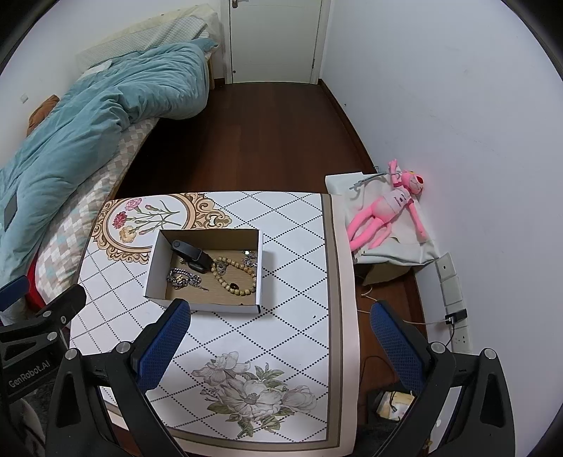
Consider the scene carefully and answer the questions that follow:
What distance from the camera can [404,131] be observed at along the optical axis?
0.738 meters

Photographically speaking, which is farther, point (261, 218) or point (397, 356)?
point (261, 218)

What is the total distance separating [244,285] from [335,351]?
0.190m

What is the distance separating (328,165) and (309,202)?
807 mm

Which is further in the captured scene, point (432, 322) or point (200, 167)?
point (200, 167)

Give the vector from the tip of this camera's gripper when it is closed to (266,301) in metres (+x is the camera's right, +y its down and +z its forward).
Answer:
(-0.024, 0.068, 0.224)

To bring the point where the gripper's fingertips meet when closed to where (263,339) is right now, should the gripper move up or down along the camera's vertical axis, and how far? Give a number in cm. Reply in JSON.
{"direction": "down", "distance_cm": 12.3}

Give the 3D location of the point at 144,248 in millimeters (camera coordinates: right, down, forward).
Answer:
(-278, 19, 383)

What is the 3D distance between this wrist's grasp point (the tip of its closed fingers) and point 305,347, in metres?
0.237

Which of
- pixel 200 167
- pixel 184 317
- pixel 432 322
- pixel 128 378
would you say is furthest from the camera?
pixel 200 167

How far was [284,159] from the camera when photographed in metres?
1.155

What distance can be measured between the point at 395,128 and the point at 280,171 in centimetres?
62.8

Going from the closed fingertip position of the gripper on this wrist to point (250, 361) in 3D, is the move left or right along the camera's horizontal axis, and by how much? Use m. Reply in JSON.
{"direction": "left", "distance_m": 0.049}

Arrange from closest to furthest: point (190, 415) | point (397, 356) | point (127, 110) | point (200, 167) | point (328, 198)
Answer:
point (397, 356) → point (190, 415) → point (328, 198) → point (127, 110) → point (200, 167)

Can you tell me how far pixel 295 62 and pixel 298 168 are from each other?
4.483ft

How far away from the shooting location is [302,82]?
1760mm

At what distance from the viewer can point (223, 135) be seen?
125.0 cm

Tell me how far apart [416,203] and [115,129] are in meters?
1.071

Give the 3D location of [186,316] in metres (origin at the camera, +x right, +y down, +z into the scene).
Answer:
(-0.049, 0.041, 0.101)

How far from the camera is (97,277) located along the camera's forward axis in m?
0.340

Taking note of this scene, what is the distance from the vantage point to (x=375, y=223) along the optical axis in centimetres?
74.8

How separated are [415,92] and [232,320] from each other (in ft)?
3.214

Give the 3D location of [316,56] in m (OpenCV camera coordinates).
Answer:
(0.339, -1.728, 1.489)

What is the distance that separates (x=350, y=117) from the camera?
1275 mm

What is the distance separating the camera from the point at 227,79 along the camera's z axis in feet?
5.479

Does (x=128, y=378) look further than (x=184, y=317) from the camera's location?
No

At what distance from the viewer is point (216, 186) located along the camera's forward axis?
1.035 meters
